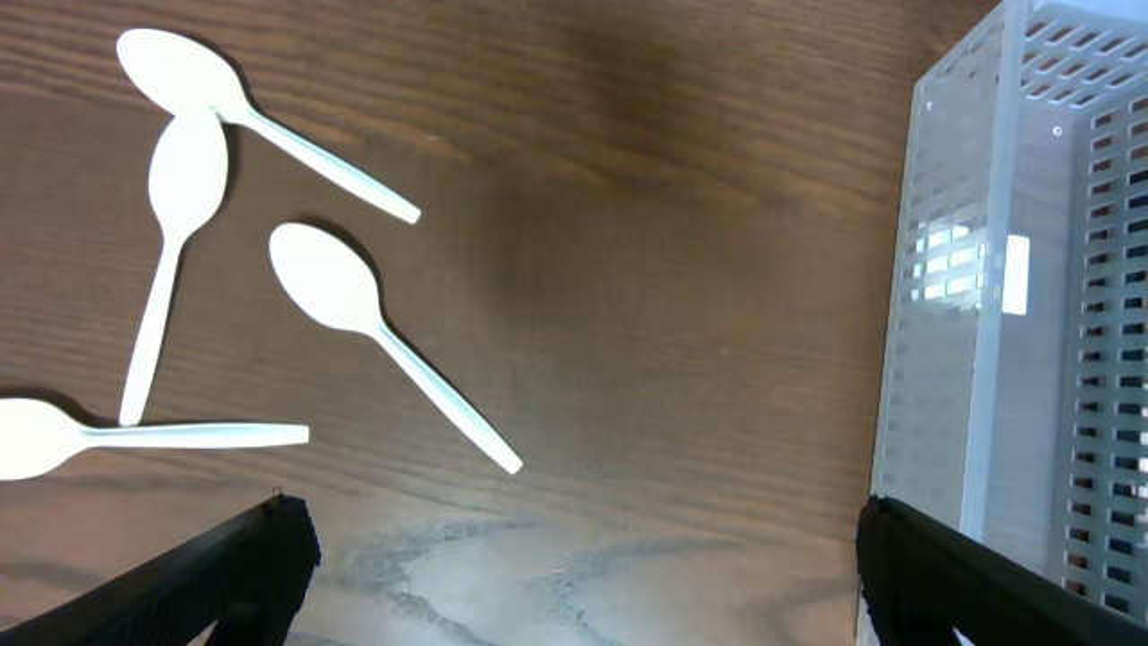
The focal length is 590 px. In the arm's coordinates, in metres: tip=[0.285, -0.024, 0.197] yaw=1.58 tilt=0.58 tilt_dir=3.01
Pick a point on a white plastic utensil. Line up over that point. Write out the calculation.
White plastic utensil: pixel (45, 436)
Where the gripper would land: (539, 436)
Offset right in the image: about -0.238 m
Offset up in the image: about -0.003 m
Image right, in the arm's axes = (cos(yaw), sin(yaw)) = (cos(1.58), sin(1.58)) = (-0.009, 1.000)
Image up, in the arm's axes = (-sin(yaw), cos(yaw)) = (-1.000, -0.009)
Move = offset right * image right + offset up * image up = -0.238 * (-0.009, 1.000) + (-0.003) * (-1.000, -0.009) = (0.005, -0.238) m
New position = tip + move = (0.285, -0.024) + (0.005, -0.238) = (0.290, -0.262) m
Length of the move = sqrt(0.005^2 + (-0.238)^2) = 0.238 m
Lined up before the move (within 0.02 m)? 0.238 >= 0.02, so no
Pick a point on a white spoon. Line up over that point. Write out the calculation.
White spoon: pixel (325, 275)
Where the gripper would land: (539, 436)
Offset right in the image: about -0.110 m
Offset up in the image: about 0.080 m
Image right, in the arm's axes = (cos(yaw), sin(yaw)) = (cos(1.58), sin(1.58)) = (-0.009, 1.000)
Image up, in the arm's axes = (-sin(yaw), cos(yaw)) = (-1.000, -0.009)
Move = offset right * image right + offset up * image up = -0.110 * (-0.009, 1.000) + 0.080 * (-1.000, -0.009) = (-0.079, -0.111) m
New position = tip + move = (0.285, -0.024) + (-0.079, -0.111) = (0.206, -0.135) m
Length of the move = sqrt((-0.079)^2 + (-0.111)^2) = 0.136 m
Lined up before the move (within 0.02 m)? 0.136 >= 0.02, so no
